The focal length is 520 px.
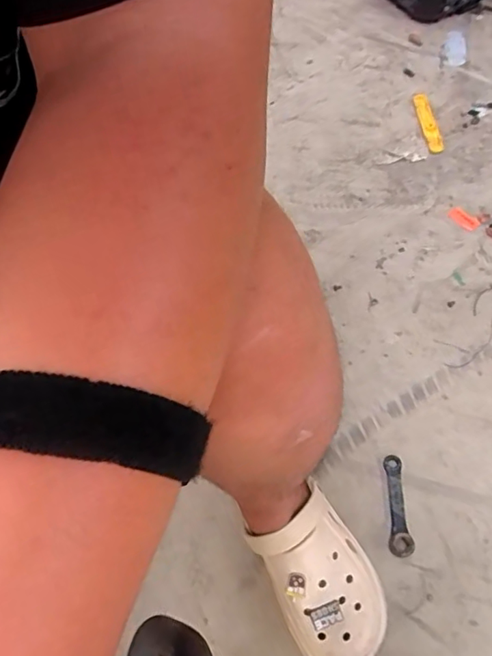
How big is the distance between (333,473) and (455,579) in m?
0.188

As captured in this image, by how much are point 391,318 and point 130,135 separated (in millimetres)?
703

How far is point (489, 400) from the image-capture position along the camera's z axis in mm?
742

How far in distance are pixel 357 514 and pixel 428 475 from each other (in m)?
0.110

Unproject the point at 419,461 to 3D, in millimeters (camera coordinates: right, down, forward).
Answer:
(233, 180, 704)

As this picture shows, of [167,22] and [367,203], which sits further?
[367,203]

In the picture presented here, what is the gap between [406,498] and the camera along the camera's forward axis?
68.1cm

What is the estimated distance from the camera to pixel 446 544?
0.654 meters

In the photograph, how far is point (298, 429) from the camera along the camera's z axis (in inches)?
10.55

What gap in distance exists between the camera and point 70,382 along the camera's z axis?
13.9 cm

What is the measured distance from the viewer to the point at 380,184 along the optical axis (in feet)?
2.996

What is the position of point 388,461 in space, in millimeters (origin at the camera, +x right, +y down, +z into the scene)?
(192, 180, 705)

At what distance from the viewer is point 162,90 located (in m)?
0.157

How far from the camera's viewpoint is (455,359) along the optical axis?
2.524ft

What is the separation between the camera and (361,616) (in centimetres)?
57.6

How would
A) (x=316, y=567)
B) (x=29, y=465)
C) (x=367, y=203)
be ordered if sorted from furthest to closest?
1. (x=367, y=203)
2. (x=316, y=567)
3. (x=29, y=465)

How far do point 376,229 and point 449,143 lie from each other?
8.64 inches

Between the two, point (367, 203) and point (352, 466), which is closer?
point (352, 466)

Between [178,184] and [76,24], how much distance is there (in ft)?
0.229

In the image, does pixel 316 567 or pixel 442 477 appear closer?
pixel 316 567

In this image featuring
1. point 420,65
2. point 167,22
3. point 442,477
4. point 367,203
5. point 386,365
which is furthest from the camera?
point 420,65

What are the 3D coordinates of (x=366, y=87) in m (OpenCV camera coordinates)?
(0.231, -0.462, 1.002)

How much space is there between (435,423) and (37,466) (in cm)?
68.1
